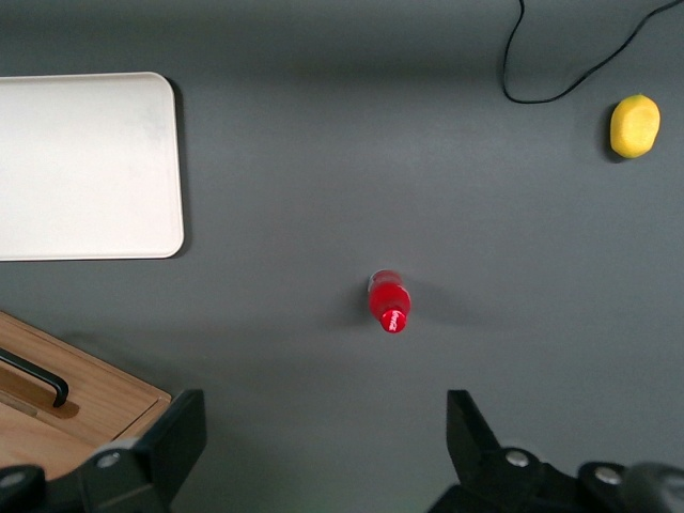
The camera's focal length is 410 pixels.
<question>What's the depth of pixel (x=467, y=218) in this frame? Measure in centimeters.</question>
<answer>61.2 centimeters.</answer>
<question>What depth would a depth sensor at the camera report for the cabinet near (x=95, y=413)? Measure in centimeters.</question>
<answer>55.0 centimeters.</answer>
<question>Estimate depth: pixel (x=46, y=270). Measure in centimeters.</question>
<answer>63.8 centimeters.</answer>
<question>Find the difference in distance from the camera, pixel (x=646, y=31) versus pixel (x=616, y=486). Measure in centimeters.</question>
<answer>48.4 centimeters.</answer>
